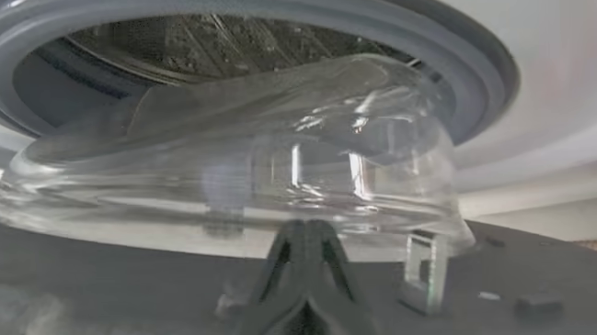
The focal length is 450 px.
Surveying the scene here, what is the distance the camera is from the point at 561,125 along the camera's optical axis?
316mm

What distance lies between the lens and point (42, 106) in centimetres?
29.5

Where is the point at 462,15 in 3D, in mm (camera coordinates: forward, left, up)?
(193, -68, 63)

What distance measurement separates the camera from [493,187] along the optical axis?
1.506 feet

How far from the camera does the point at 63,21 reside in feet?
0.627

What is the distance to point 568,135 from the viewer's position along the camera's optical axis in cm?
32.7

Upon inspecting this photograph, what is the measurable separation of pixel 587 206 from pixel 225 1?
1.667 ft

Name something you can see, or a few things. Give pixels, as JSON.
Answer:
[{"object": "steel drum", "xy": [193, 42]}, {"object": "clear glass bowl", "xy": [230, 156]}, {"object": "small latch hook", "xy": [425, 275]}]

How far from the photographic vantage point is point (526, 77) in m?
0.250

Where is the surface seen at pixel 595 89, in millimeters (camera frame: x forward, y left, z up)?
(262, -170, 45)

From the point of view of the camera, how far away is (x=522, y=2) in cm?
18.3

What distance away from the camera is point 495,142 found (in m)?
0.361

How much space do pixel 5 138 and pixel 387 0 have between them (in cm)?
29.9
